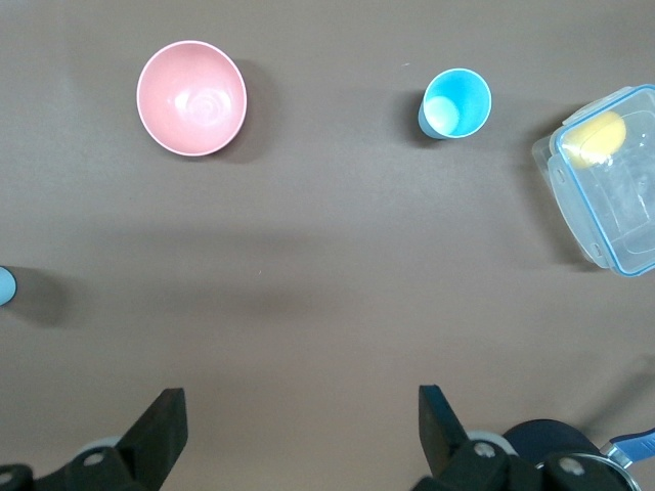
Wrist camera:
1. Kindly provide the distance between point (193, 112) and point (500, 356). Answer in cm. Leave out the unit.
54.5
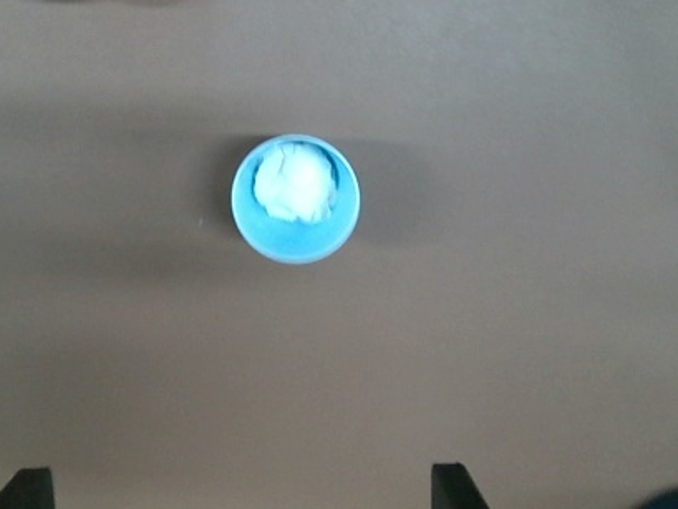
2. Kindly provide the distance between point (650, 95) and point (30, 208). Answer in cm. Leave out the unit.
44.8
